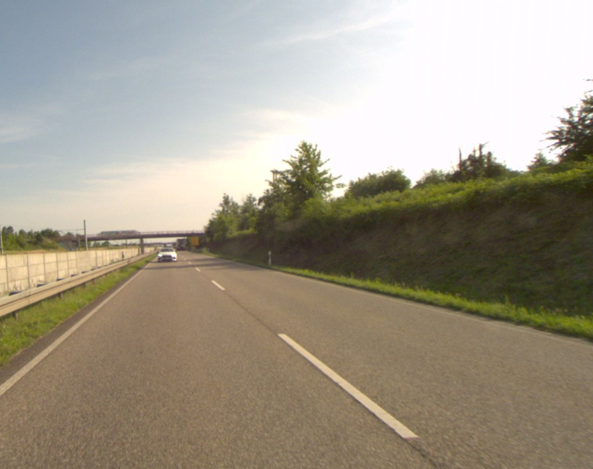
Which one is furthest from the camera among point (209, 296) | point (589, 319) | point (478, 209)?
point (478, 209)

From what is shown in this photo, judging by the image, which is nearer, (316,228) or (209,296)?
(209,296)

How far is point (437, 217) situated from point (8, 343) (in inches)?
761

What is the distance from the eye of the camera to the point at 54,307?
37.0ft

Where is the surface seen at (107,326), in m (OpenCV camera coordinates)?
(-3.94, 1.94, 8.81)

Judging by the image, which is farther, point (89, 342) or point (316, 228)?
point (316, 228)

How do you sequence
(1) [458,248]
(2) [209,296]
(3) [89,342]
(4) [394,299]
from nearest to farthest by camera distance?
1. (3) [89,342]
2. (4) [394,299]
3. (2) [209,296]
4. (1) [458,248]

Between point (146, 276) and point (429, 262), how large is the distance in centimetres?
1344

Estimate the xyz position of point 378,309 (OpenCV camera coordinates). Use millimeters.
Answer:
(1643, 1728, 11282)

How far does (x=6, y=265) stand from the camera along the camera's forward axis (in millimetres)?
28152

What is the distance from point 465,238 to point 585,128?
976 inches

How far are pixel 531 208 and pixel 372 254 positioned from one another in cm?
742

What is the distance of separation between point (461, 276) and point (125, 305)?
10.3 meters

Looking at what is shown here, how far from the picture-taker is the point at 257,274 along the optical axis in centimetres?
2262

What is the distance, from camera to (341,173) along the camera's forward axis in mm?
40296

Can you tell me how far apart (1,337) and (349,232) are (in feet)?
75.2

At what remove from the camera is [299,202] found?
37958 millimetres

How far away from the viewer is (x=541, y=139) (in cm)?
3817

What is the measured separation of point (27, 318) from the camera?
9109mm

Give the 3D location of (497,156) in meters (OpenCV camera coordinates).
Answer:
(19.97, -8.14, 57.30)

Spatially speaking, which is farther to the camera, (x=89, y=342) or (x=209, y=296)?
(x=209, y=296)

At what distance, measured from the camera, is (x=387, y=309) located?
11.2m

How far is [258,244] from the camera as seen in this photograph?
53960 mm
